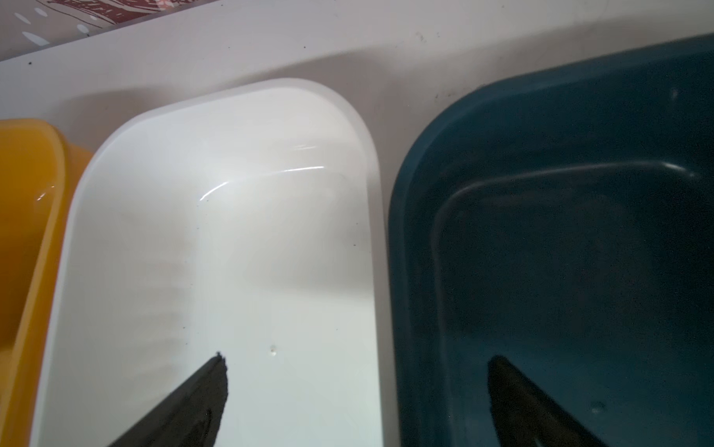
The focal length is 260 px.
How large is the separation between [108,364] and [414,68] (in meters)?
0.245

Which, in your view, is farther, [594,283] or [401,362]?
[594,283]

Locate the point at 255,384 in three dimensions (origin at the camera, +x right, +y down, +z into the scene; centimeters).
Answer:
(-6.1, 9.1, 16.2)

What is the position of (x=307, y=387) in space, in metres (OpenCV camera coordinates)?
(-0.029, 0.088, 0.153)

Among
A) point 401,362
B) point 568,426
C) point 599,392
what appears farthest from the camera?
point 599,392

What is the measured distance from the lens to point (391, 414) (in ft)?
0.280

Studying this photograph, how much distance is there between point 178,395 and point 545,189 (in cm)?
17.2

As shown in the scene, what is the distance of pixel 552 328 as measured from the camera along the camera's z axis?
0.128 meters

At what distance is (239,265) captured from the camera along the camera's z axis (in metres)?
0.176

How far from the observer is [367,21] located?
0.187m

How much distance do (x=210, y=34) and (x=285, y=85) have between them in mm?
162

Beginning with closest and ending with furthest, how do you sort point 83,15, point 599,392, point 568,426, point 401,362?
point 568,426 < point 401,362 < point 599,392 < point 83,15

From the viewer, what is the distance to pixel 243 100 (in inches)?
5.59

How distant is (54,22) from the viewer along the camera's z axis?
0.299 metres

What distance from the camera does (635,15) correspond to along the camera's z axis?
0.469 feet

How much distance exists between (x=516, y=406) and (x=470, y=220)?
0.278ft

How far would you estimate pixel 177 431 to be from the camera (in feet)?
0.230

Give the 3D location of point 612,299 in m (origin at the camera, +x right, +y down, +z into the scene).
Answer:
(0.120, 0.033, 0.124)

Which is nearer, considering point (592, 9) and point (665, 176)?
point (665, 176)

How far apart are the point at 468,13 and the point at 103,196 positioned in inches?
9.66

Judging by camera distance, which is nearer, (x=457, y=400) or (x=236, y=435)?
(x=457, y=400)

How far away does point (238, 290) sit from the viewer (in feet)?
0.570

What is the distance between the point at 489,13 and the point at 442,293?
0.546 feet
